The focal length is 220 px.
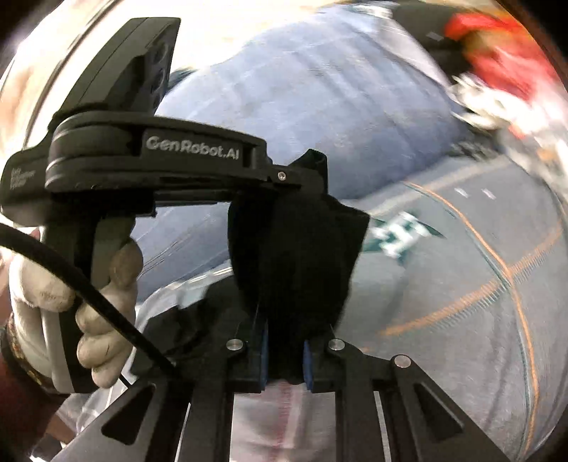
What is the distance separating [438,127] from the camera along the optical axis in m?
0.346

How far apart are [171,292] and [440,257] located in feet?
1.793

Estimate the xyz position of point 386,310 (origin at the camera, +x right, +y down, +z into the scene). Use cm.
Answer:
(10.7, 6.6, 19.3)

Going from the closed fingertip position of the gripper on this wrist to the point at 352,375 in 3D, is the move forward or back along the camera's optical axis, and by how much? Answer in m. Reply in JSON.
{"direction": "back", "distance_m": 0.072}

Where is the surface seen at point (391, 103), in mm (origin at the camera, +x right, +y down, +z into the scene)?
(237, -301, 350)

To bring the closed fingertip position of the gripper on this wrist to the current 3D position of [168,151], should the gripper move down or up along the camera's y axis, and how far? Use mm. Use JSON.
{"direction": "up", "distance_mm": 65}

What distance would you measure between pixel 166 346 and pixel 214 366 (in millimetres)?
280

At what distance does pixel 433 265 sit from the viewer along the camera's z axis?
196mm

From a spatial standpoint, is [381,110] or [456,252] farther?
[381,110]

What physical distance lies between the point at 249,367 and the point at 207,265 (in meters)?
0.509

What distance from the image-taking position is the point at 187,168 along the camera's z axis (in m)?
0.060

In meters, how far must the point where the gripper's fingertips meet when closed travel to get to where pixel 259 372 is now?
0.066

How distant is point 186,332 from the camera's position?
0.904 feet

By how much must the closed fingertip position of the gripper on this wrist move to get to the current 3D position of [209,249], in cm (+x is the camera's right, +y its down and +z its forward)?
(-17.8, -2.3, 38.9)

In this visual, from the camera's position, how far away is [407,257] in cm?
22.3

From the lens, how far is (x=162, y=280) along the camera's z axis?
567 mm

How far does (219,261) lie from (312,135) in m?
0.369

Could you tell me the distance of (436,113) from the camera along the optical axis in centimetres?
33.4

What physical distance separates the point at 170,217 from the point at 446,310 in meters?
0.561

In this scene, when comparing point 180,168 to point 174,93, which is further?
point 174,93

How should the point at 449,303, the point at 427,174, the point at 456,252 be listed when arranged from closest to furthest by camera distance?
the point at 449,303
the point at 456,252
the point at 427,174

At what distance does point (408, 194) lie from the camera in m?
0.314

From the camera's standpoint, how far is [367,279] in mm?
232

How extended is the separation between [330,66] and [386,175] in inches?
10.75

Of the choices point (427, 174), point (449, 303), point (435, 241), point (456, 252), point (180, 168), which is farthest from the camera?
point (427, 174)

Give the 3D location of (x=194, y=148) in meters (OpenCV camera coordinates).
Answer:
(-0.028, -0.031, 0.061)

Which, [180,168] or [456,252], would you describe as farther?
[456,252]
